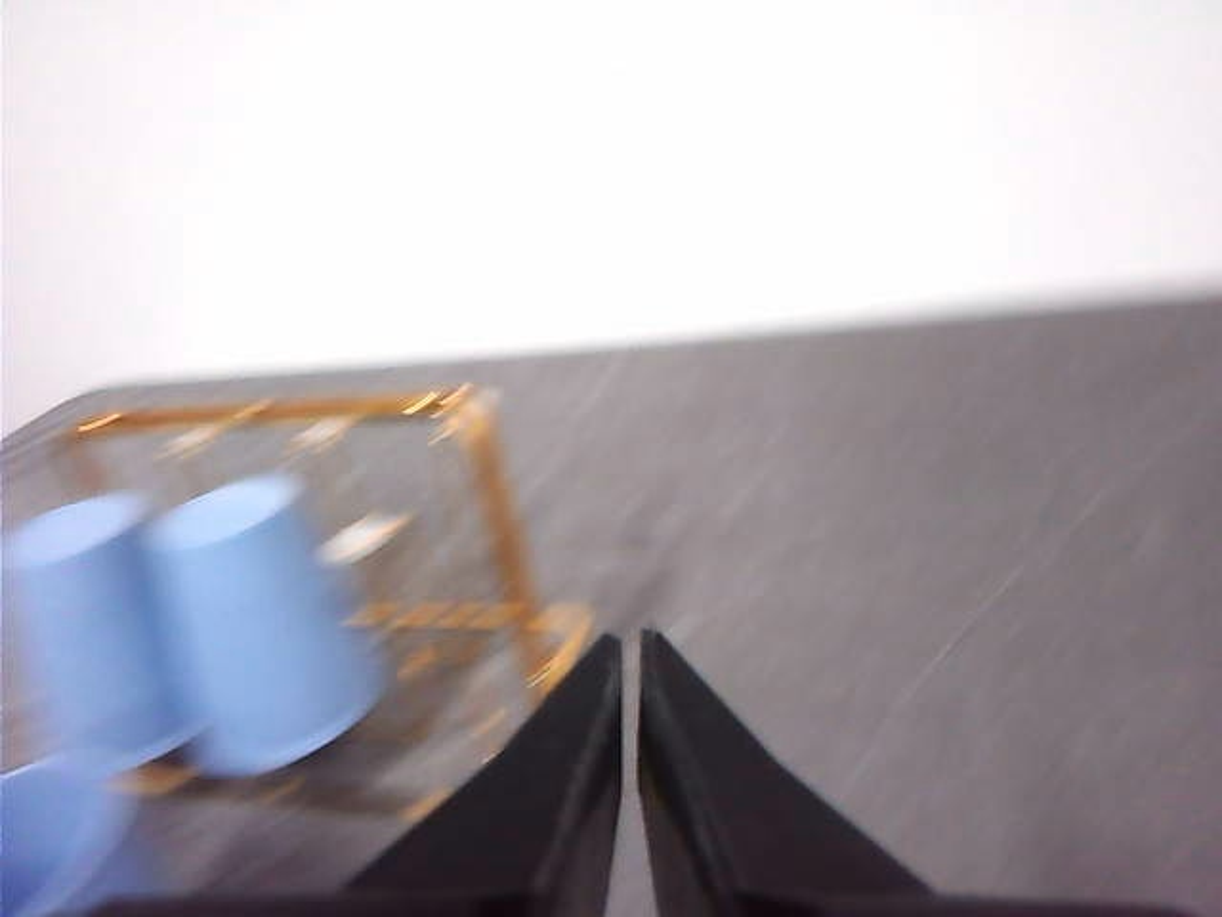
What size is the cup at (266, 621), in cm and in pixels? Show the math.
Real span ~ 12.7 cm
Opposite edges: (236, 482), (297, 759)
Apparent span = sqrt((297 - 236)**2 + (759 - 482)**2) = 284 px
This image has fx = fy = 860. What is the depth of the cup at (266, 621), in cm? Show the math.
Distance from the camera = focal length * real span / apparent span = 860 * 12.7 / 284 = 38.5 cm
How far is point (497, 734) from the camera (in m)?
0.431
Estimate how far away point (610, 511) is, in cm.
58.7
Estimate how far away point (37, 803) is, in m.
0.311
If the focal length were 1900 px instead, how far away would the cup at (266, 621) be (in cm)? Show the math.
Distance from the camera = focal length * real span / apparent span = 1900 * 12.7 / 284 = 85.0 cm
